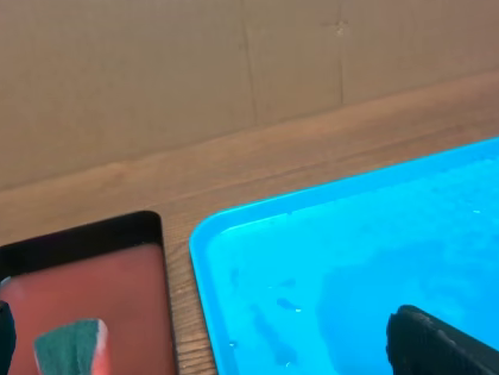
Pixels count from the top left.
1. Compute the up-down displacement of the sponge at (73, 361) from the gripper's pointing axis in the end effector's frame.
Target offset 15.6 cm down.
2. Where does the sponge at (73, 361) sit laterally compared with the fingertips?
9.0 cm to the left.
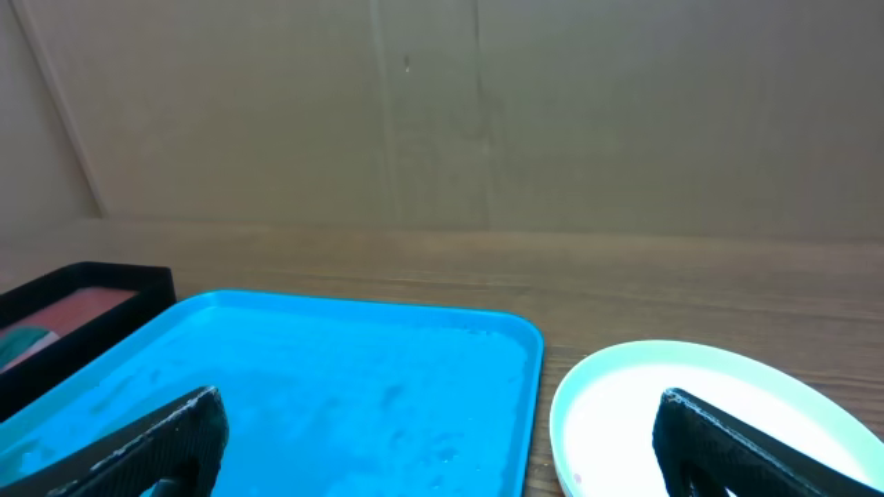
3. Compute the up-down displacement of the white plate at (608, 423) from the gripper's pointing axis in the end effector's frame.
Target offset 16.7 cm down.
4. Where does the white plate at (608, 423) sit laterally compared with the fingertips?
11.6 cm to the right.
